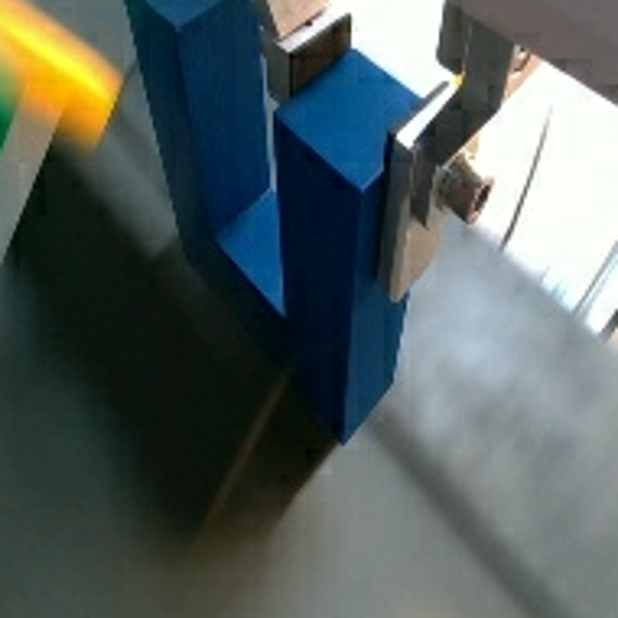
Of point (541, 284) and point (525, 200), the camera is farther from point (525, 200).
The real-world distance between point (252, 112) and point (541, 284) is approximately thirty-five centimetres.
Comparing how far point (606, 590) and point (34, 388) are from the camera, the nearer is point (34, 388).
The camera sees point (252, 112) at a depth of eighteen centimetres.
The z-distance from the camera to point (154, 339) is sixteen centimetres.
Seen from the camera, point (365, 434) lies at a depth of thirty-four centimetres.
